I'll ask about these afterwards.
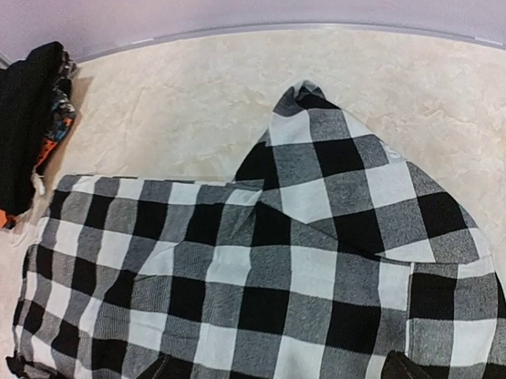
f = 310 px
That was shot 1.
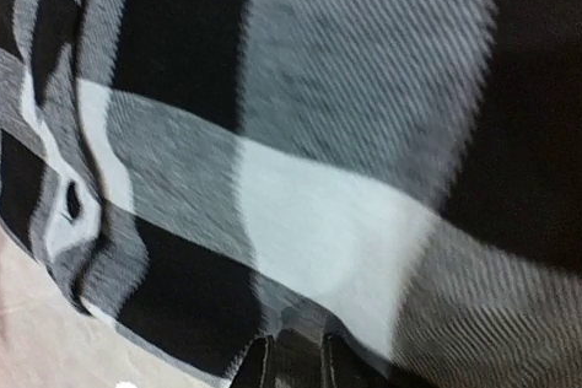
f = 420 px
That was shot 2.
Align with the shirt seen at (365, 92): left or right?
right
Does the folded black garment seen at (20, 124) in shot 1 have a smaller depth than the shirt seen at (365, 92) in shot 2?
no
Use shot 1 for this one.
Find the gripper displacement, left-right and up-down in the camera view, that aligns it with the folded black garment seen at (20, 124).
33.6 centimetres to the left, then 6.9 centimetres up
